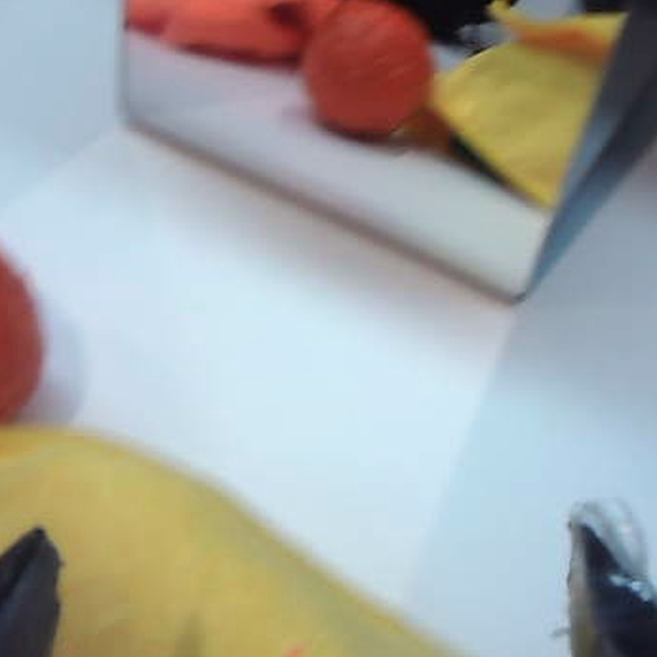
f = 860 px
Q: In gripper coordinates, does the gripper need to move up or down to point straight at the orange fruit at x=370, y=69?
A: down
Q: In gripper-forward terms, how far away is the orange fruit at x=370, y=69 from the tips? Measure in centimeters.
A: 23.1 centimeters
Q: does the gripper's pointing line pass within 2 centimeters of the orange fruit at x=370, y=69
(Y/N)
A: N
